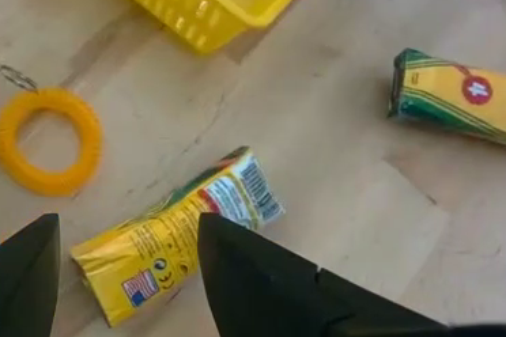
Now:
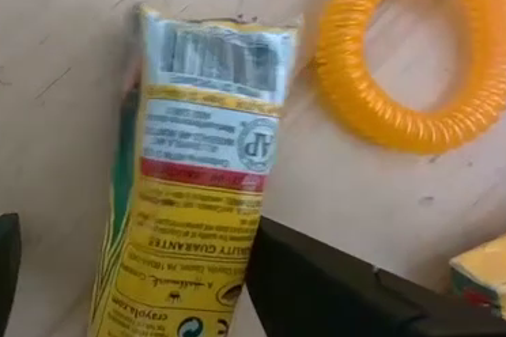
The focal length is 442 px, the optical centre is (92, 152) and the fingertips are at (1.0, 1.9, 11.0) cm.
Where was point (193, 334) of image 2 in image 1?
out of view
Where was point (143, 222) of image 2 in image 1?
out of view
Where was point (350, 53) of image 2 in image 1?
[6, 143]
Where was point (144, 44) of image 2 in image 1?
out of view
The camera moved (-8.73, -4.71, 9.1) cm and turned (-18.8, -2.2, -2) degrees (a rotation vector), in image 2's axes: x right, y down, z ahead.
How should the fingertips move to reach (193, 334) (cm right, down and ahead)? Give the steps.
In image 1: out of view, so can't triangulate
Depth ≈ 9.0 cm
Right of the camera = (x - centre x) · depth / focal length = (193 - 92) · 9.0 / 442 = 2.1 cm
Down from the camera = (y - centre y) · depth / focal length = (334 - 152) · 9.0 / 442 = 3.7 cm
From the fingertips = (right, down, depth) - fingertips = (2.1, 3.7, 9.0) - (1.0, 1.9, 11.0) = (1.1, 1.8, -2.0) cm
Between the fingers? maybe
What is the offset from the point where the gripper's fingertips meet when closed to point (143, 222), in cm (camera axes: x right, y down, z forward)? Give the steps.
In image 1: out of view, so can't triangulate
Depth ≈ 8.7 cm
Right of the camera = (x - centre x) · depth / focal length = (143 - 92) · 8.7 / 442 = 1.0 cm
Down from the camera = (y - centre y) · depth / focal length = (222 - 152) · 8.7 / 442 = 1.4 cm
From the fingertips = (right, down, depth) - fingertips = (1.0, 1.4, 8.7) - (1.0, 1.9, 11.0) = (0.0, -0.5, -2.3) cm
Between the fingers? maybe
